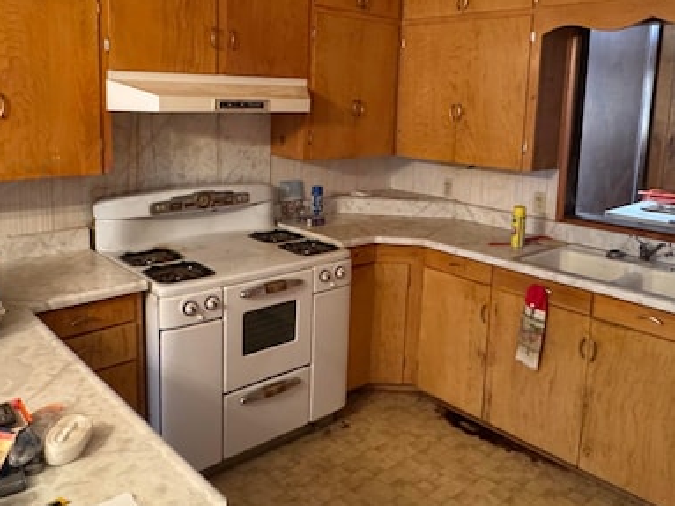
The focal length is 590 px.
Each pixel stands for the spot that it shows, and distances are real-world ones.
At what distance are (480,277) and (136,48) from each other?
1934mm

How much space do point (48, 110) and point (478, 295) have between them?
213 centimetres

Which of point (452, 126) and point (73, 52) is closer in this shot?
point (73, 52)

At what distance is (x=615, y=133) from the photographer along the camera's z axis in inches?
122

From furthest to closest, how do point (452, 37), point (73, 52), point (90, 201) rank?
point (452, 37) > point (90, 201) > point (73, 52)

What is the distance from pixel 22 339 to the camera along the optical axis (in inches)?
71.9

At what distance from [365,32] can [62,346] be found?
7.69 ft

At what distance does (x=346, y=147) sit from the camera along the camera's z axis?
3367 millimetres

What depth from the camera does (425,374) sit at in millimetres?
3359

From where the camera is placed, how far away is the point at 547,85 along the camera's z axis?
9.85ft

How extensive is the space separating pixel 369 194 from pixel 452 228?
64 centimetres

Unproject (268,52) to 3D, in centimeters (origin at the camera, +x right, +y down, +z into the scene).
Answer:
(-34, -101, 285)

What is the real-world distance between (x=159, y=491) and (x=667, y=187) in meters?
2.78

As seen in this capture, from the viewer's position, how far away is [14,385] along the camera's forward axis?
1.56 meters

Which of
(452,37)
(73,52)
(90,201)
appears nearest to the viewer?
(73,52)

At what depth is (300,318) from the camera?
2.86 m

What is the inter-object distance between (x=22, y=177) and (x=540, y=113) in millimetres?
2428

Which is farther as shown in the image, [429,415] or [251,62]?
[429,415]

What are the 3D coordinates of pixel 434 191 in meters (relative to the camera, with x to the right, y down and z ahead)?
(0.64, -0.42, 3.87)

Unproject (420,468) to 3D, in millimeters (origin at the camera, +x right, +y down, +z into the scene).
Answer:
(380, 977, 2864)

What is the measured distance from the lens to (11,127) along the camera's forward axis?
2180mm

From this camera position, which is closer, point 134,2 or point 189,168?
point 134,2

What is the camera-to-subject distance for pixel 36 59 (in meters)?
2.17
